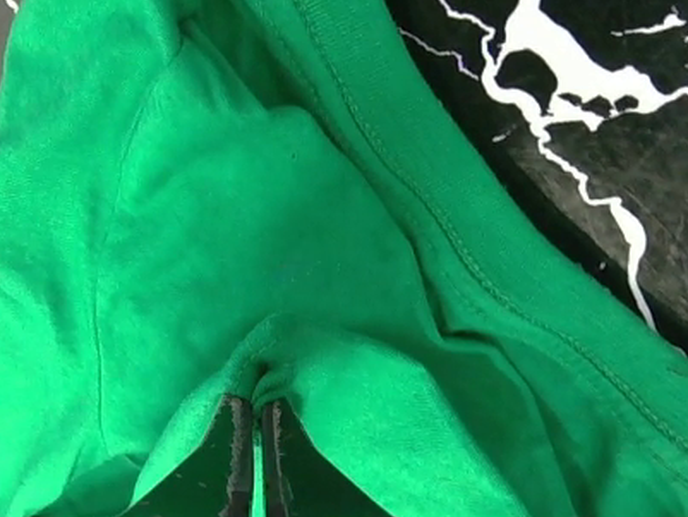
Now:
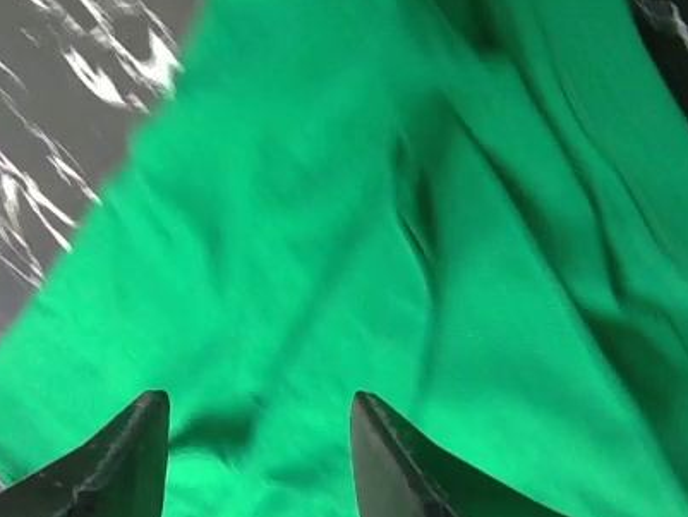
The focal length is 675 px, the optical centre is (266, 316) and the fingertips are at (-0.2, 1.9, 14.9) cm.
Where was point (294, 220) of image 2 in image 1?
[129, 272]
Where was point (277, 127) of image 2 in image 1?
[93, 178]
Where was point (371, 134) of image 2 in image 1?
[185, 181]
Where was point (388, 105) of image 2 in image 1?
[192, 152]
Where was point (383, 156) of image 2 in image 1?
[201, 202]
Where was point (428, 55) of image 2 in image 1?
[220, 104]
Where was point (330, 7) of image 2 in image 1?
[118, 56]
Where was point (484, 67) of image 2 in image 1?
[280, 117]
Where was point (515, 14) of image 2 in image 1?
[300, 56]
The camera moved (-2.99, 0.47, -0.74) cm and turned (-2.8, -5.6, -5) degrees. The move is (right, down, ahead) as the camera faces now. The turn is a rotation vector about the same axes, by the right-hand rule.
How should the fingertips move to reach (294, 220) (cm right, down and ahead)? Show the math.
Match in image 1: (129, 272)
Lens distortion: small
Corrected for the turn = (129, 272) rotated by (2.8, 5.6, 5) degrees = (202, 231)
Disparity in x = 202 − 294 = -92 px
Pixels from centre = 202 − 266 = -64 px
Depth = (focal length × move right − pixels from centre × move ahead) / disparity = (675 × (-2.99) − (-64) × (-0.74)) / (-92) = (-2018.25 − 47.36) / (-92) = -2065.61 / (-92) = 22.5 cm
Right of the camera = (x − centre x) × depth / focal length = (294 − 266) × 22.5 / 675 = 0.9 cm
Down from the camera = (y − centre y) × depth / focal length = (220 − 316) × 22.5 / 675 = -3.2 cm
Offset = (right, down, depth) − fingertips = (0.9, -3.2, 22.5) − (-0.2, 1.9, 14.9) = (1.1, -5.1, 7.6) cm
If I closed now, would that point be between the fingertips? no
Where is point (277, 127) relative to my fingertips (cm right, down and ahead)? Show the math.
Match in image 1: (93, 178)
Lens distortion: small
Corrected for the turn = (93, 178) rotated by (2.8, 5.6, 5) degrees = (174, 135)
Disparity in x = 174 − 277 = -103 px
Pixels from centre = 174 − 266 = -92 px
Depth = (focal length × move right − pixels from centre × move ahead) / disparity = (675 × (-2.99) − (-92) × (-0.74)) / (-103) = (-2018.25 − 68.08) / (-103) = -2086.33 / (-103) = 20.3 cm
Right of the camera = (x − centre x) × depth / focal length = (277 − 266) × 20.3 / 675 = 0.3 cm
Down from the camera = (y − centre y) × depth / focal length = (127 − 316) × 20.3 / 675 = -5.7 cm
Offset = (right, down, depth) − fingertips = (0.3, -5.7, 20.3) − (-0.2, 1.9, 14.9) = (0.5, -7.6, 5.4) cm
If I closed now, would that point be between the fingertips? no
